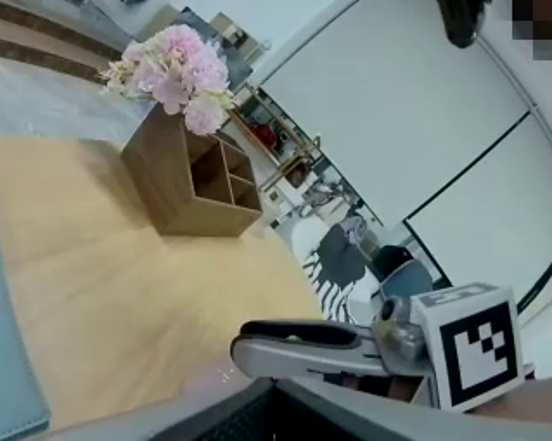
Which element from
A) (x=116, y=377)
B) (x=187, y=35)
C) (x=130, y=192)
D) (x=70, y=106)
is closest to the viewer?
(x=116, y=377)

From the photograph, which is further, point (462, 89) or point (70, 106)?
point (462, 89)

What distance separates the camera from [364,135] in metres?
2.184

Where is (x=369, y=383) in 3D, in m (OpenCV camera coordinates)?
(0.060, 0.102, 0.142)

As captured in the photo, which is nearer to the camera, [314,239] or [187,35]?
[187,35]

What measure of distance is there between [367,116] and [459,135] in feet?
2.733

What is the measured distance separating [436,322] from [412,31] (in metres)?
2.780

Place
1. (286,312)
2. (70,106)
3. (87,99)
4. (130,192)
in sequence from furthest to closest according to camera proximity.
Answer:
(87,99) → (70,106) → (286,312) → (130,192)

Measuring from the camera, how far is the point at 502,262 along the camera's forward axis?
2.046m

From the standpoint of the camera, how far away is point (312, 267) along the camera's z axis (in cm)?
164.8

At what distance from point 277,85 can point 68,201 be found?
2.382 meters

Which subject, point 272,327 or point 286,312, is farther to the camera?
point 286,312

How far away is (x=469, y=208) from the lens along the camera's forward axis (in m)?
2.069

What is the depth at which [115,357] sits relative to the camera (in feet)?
0.569

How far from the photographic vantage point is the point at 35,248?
0.572 feet

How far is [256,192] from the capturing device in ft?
1.586

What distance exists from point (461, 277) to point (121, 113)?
313.8cm

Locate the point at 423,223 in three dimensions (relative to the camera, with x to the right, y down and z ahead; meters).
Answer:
(1.317, 0.012, 2.181)

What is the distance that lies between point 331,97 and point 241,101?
77.6cm

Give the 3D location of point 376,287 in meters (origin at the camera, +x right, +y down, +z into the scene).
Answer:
(0.854, 0.561, 2.089)

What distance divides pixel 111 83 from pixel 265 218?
366 millimetres

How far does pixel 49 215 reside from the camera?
20.6 centimetres

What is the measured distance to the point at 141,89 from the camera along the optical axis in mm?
278
